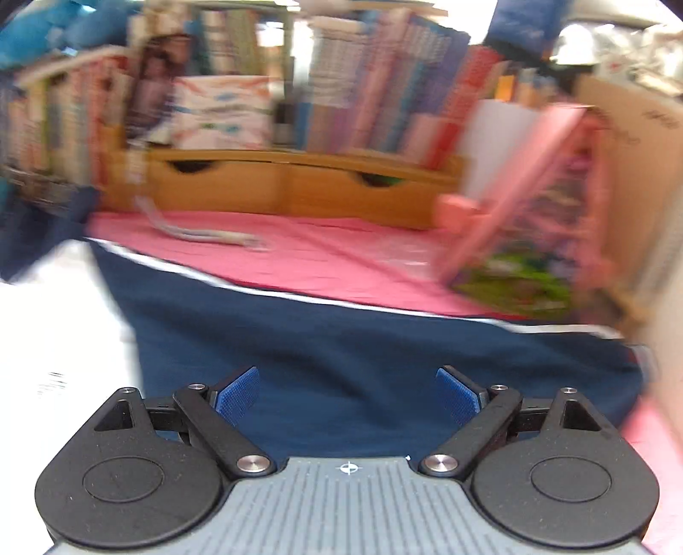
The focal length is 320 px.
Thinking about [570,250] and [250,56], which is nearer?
[570,250]

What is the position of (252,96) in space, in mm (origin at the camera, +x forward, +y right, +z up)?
(305, -110, 227)

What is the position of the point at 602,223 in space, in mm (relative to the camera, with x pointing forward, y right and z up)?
(231, 242, 69)

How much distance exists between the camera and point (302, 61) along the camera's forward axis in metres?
0.317

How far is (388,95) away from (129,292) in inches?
14.72

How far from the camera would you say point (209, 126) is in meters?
0.314

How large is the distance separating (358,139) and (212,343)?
0.323 m

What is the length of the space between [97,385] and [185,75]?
14.66 inches

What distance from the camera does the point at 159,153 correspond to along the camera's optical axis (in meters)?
0.313

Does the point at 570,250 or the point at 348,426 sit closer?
the point at 348,426

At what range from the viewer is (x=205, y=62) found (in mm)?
311

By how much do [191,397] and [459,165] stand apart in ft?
1.421

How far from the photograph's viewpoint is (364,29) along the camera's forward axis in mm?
290

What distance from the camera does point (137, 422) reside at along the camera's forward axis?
6.3cm

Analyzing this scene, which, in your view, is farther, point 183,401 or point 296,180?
point 296,180

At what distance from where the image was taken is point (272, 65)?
1.083 feet

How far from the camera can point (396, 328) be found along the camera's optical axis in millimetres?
212

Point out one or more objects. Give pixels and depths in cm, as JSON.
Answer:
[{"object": "pink folder", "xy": [521, 192], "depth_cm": 24.7}]
